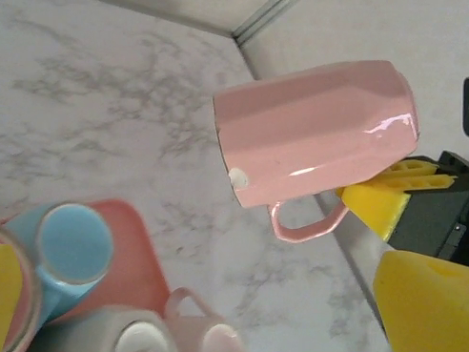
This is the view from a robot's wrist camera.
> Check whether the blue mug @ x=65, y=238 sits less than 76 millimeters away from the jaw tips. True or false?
False
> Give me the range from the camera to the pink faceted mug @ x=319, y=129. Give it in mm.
210 millimeters
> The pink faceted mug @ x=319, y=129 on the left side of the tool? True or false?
False
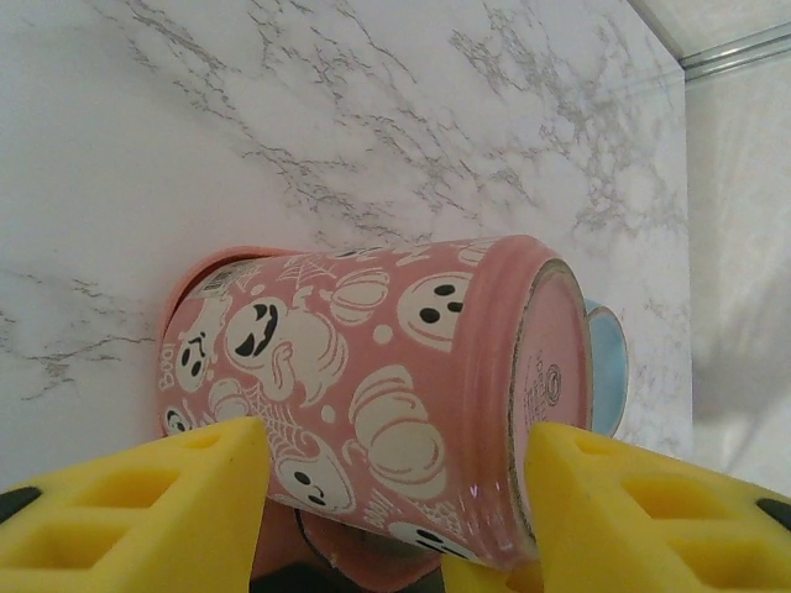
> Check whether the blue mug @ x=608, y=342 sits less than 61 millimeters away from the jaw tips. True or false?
False
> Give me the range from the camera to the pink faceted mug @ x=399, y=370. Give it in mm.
106 millimeters
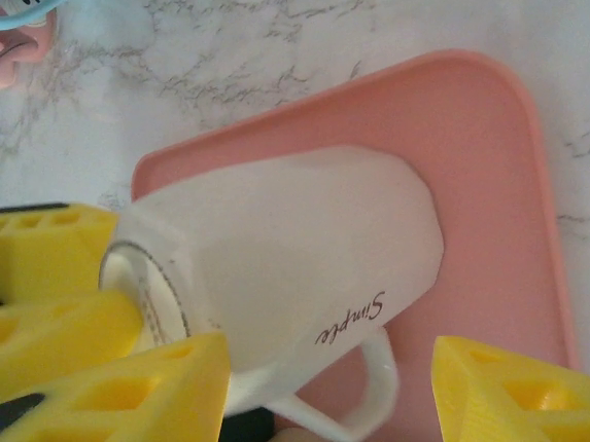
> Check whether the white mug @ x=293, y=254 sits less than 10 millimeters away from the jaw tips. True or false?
False
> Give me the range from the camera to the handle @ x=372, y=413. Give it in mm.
198 millimeters
